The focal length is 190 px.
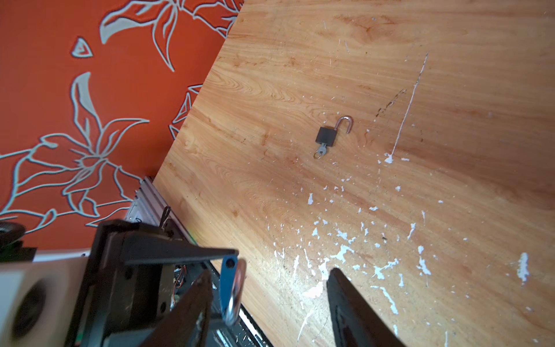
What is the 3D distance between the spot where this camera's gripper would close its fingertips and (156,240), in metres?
0.098

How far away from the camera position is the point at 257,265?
1.236 feet

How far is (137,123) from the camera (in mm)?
583

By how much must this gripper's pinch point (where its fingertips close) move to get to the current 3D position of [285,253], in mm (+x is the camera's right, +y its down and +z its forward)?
(27, 96, 260)

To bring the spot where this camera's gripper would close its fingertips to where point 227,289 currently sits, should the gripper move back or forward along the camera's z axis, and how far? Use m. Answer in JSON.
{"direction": "forward", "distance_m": 0.036}

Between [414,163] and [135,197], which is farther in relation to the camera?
[135,197]

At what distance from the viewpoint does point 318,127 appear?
38.1 centimetres

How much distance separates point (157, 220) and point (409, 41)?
0.705m

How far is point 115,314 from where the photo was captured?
0.129 meters

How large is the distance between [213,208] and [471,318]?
1.481 ft

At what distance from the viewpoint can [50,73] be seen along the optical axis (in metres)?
0.424

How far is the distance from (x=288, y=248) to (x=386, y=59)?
0.363 meters

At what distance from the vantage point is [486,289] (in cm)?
22.6

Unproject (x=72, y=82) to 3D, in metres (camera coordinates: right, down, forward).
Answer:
(-0.463, -0.186, 0.453)

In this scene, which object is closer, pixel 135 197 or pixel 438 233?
pixel 438 233

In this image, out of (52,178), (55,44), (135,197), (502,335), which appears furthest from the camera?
(135,197)

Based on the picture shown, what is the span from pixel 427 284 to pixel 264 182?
292mm

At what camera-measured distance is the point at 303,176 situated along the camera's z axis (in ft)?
1.224

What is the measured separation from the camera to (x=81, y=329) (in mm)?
124

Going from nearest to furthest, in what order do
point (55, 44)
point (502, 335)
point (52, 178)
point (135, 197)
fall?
point (502, 335) < point (55, 44) < point (52, 178) < point (135, 197)

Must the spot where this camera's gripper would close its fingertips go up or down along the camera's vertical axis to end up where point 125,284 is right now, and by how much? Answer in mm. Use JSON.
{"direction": "down", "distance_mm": 28}

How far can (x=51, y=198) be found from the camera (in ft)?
1.676

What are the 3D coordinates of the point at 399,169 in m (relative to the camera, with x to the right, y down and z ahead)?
(0.196, 0.003, 0.296)

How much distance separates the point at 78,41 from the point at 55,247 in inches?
21.05

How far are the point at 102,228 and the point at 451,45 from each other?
0.488 m

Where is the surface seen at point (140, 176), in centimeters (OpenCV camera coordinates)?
(-43.9, 2.7, 65.1)
